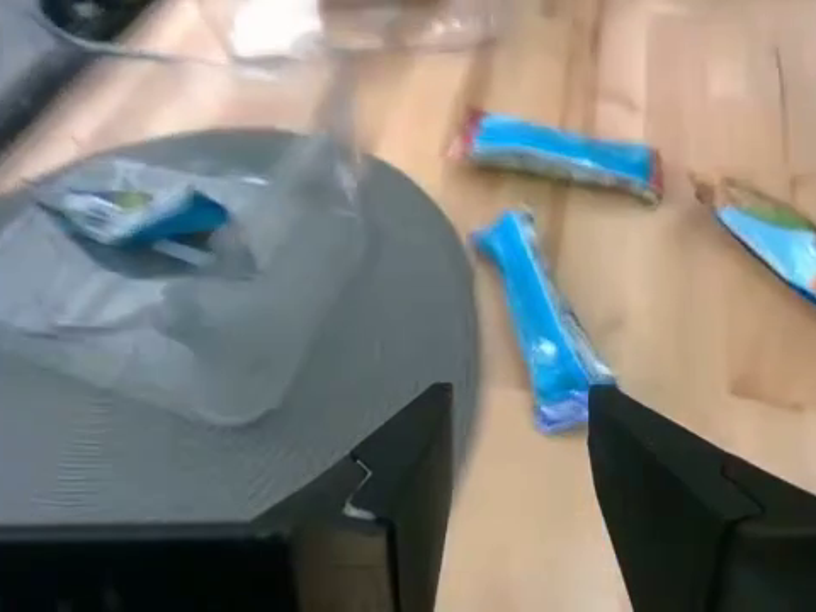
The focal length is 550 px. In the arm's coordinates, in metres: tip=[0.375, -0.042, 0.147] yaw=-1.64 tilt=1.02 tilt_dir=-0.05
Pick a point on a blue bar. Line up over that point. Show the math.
Blue bar: pixel (543, 323)
Where the gripper would land: (506, 577)
Error right in the image ≈ 0.022 m
Error up in the image ≈ 0.106 m
Image right, in the arm's axes = (cos(yaw), sin(yaw)) = (cos(-1.64), sin(-1.64)) = (-0.069, -0.998)
Image up, in the arm's axes = (-sin(yaw), cos(yaw)) = (0.998, -0.069)
Move = error right · image right + error up · image up = 0.022 · (-0.069, -0.998) + 0.106 · (0.998, -0.069) = (0.104, -0.029) m
Target = tip + move = (0.375, -0.042) + (0.104, -0.029) = (0.479, -0.071) m
Distance to move = √(0.104² + (-0.029)²) = 0.108 m
Lined up to begin with (within 0.02 m)? 0.108 ≥ 0.02, so no
